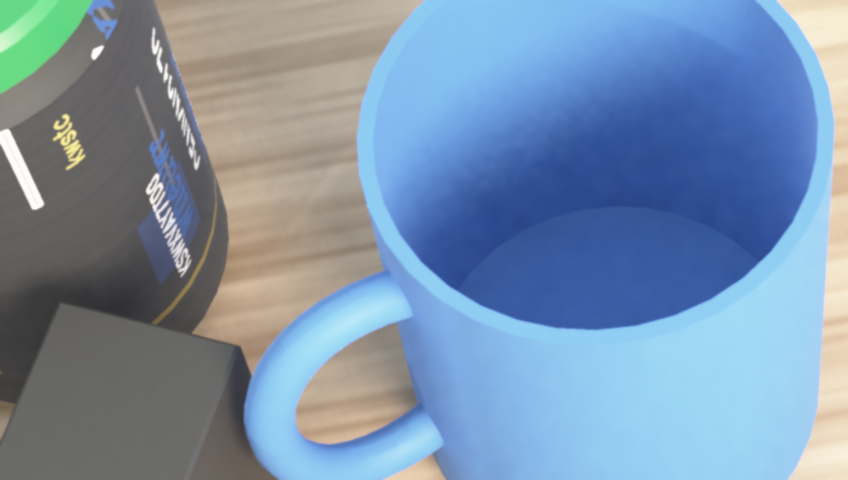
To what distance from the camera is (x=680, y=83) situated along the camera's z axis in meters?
0.550

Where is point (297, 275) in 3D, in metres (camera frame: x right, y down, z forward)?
(-0.029, 0.008, 0.608)

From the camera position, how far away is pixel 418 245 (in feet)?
1.830

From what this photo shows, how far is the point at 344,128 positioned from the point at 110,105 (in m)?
0.118

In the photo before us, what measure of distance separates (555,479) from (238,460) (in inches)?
2.51

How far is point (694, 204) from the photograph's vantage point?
1.945 feet

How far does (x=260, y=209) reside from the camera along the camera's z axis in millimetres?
617

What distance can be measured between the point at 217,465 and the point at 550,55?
107 millimetres

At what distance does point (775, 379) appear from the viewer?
518mm

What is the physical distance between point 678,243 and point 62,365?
0.492 ft

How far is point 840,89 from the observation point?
24.27 inches

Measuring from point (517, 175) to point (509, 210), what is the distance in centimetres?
1.3

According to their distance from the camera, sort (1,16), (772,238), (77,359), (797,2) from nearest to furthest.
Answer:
(1,16)
(77,359)
(772,238)
(797,2)

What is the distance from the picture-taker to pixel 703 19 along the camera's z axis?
0.524 m

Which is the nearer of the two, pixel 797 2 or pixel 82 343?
pixel 82 343

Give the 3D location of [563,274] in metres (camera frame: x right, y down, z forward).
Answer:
(0.031, 0.008, 0.597)

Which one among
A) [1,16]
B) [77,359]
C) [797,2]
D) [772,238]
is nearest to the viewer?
[1,16]

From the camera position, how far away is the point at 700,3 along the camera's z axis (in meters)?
0.520

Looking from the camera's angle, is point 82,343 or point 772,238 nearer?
point 82,343

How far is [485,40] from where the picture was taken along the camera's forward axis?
531mm

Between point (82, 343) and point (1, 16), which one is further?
point (82, 343)

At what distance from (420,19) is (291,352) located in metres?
0.068

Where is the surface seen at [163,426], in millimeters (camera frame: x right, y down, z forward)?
(-50, 36, 513)
